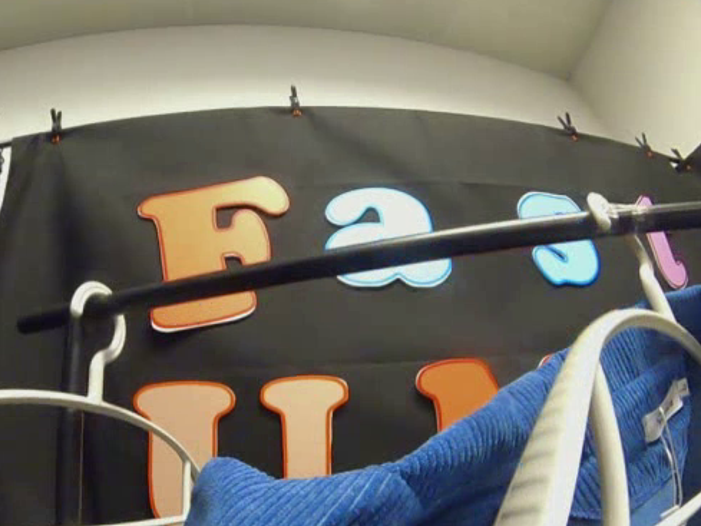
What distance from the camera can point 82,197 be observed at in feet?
2.559

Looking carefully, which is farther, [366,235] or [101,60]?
[101,60]

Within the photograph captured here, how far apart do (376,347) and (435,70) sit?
1.633 meters

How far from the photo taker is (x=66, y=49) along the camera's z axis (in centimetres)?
156.4

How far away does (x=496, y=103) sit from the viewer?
6.007 ft

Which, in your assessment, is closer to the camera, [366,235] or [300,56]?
[366,235]

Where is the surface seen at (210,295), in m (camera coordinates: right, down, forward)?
(-0.087, 0.023, 0.273)

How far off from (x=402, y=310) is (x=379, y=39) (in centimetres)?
172.3

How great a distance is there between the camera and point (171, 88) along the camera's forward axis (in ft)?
4.975

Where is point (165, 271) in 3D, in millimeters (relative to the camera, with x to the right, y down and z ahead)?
(-308, 12, 726)

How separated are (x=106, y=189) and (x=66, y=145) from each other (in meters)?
0.206

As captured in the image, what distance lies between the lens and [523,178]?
3.294ft

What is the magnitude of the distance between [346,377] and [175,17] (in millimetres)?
1859

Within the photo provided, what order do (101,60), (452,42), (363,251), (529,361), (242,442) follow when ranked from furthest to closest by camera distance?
(452,42) > (101,60) > (529,361) > (242,442) > (363,251)

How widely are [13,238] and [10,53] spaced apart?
5.237 ft

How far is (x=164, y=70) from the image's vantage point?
61.54 inches

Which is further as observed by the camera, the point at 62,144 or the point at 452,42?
the point at 452,42

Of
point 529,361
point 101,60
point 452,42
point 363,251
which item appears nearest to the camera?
point 363,251

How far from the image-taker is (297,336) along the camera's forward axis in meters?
0.712

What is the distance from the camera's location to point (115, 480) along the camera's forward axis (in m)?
0.585

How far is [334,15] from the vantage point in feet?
6.075

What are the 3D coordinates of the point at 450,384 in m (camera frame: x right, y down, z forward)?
(0.173, 0.210, 0.715)

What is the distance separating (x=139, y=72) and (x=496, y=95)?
148.4 cm
